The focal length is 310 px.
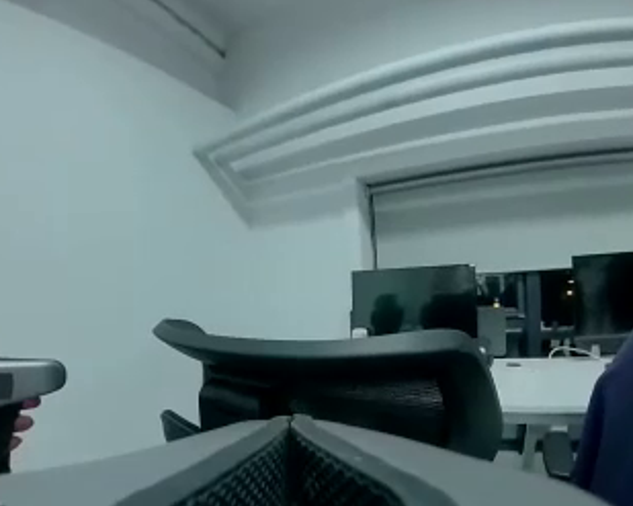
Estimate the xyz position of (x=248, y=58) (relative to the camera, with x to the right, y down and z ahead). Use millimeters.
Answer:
(-515, -1542, 2185)

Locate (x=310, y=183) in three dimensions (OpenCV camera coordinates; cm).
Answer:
(-3.8, -45.6, 199.7)

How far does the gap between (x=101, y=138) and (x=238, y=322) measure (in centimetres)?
136.5

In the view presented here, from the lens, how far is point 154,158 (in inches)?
60.66

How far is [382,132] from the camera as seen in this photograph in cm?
168.0

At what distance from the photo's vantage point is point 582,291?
1.08 meters

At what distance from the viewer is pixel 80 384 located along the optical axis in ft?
3.54

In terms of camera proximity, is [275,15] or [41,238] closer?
[41,238]

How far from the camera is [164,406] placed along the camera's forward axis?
1.43 m

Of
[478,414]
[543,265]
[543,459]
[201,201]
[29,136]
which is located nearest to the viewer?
[478,414]

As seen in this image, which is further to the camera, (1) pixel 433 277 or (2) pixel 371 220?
(2) pixel 371 220

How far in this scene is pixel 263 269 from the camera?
211.0cm

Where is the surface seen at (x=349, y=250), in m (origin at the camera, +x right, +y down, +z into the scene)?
(0.196, -0.012, 1.837)

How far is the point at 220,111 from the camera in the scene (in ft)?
6.63

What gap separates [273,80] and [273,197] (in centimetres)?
84.9

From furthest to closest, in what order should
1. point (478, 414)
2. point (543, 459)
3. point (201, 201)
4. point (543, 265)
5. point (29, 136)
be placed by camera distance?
point (201, 201)
point (543, 265)
point (29, 136)
point (543, 459)
point (478, 414)

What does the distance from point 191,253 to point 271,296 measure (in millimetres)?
622

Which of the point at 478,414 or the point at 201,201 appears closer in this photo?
the point at 478,414

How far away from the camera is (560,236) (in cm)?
146.1

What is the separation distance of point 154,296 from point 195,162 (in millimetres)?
859

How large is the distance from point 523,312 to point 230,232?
1.85 meters

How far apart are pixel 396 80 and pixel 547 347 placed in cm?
157.3

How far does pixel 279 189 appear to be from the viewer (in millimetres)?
2108
